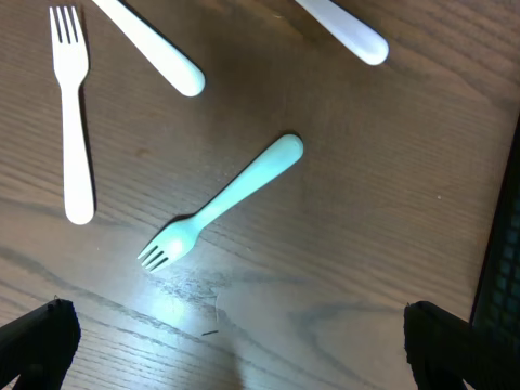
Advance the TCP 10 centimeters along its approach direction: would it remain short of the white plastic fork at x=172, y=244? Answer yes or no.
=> yes
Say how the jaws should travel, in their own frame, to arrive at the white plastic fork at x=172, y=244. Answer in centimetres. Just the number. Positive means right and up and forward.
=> (-4.9, -8.2, 15.8)
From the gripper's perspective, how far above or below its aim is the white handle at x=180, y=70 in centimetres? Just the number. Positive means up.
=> 4.0
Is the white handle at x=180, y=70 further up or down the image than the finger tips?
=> up
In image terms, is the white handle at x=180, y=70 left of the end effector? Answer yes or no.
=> yes
